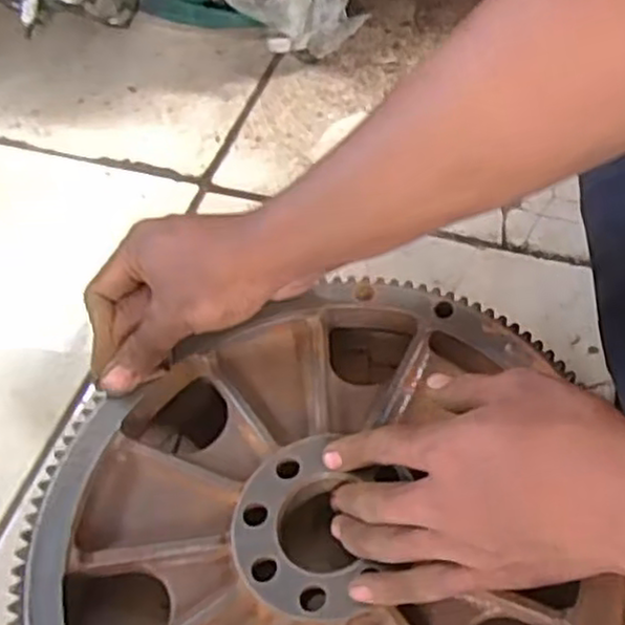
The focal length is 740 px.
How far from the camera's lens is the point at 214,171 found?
2.010 ft

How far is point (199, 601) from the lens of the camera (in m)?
0.386

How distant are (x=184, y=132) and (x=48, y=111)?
120 mm

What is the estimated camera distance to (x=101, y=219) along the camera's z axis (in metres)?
0.600

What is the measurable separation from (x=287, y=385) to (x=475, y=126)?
0.201 m

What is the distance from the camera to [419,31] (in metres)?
0.676

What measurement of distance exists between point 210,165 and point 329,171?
0.894 ft

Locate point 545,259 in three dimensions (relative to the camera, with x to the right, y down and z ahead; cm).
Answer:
(16.9, -3.8, 51.9)

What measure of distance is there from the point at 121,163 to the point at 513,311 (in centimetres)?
33.8

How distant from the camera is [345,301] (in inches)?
18.19

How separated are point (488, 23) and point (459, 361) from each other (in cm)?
20.8

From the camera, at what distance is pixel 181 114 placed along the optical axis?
0.653m

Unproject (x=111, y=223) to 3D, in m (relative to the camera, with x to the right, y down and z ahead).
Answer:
(-0.146, -0.065, 0.595)

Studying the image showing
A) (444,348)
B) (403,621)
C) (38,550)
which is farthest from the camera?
(444,348)

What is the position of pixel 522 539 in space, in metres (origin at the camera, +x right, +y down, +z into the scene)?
(0.090, 0.097, 0.304)

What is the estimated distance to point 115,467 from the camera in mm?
430

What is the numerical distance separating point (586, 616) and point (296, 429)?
0.185 metres

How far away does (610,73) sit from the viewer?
0.914ft

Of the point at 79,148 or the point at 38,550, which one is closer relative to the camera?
the point at 38,550

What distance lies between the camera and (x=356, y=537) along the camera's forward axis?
37.1 cm

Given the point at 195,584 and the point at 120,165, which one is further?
the point at 120,165

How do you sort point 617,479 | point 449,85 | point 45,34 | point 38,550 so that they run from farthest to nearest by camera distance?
1. point 45,34
2. point 38,550
3. point 449,85
4. point 617,479

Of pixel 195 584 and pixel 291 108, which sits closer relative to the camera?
pixel 195 584
